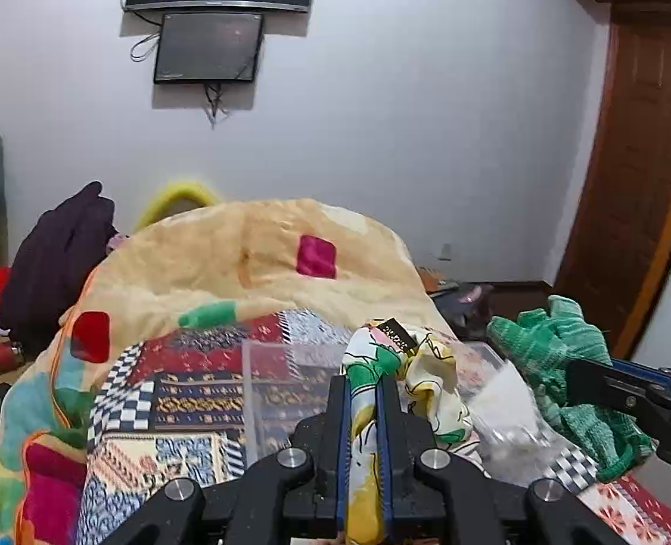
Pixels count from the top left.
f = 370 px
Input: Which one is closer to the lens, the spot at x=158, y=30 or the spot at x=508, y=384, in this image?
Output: spot at x=508, y=384
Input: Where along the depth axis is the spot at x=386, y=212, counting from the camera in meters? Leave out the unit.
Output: 1.67
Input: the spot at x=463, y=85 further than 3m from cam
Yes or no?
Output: no
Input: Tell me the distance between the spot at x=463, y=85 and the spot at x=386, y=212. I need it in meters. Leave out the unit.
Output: 0.72
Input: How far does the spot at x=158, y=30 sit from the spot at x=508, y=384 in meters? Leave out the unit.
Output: 1.56
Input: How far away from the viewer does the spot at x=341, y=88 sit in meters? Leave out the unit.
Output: 1.37
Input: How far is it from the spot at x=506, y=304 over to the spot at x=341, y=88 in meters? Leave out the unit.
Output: 1.44
